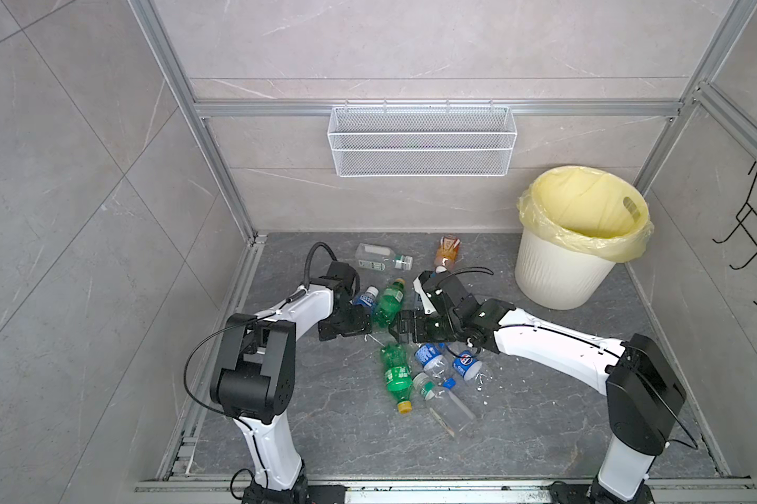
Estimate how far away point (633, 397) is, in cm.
44.9
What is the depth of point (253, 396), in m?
0.500
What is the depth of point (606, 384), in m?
0.466
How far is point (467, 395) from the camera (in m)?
0.892
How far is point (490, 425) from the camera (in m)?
0.856
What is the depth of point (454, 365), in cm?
90.0
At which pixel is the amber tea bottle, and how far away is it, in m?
(448, 246), 1.122 m
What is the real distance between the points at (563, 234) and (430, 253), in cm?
45.2
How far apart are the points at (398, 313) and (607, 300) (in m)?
0.655
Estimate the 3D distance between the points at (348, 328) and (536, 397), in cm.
46.4
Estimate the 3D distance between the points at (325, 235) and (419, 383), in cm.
58.1
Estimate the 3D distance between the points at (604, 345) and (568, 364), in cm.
5.6
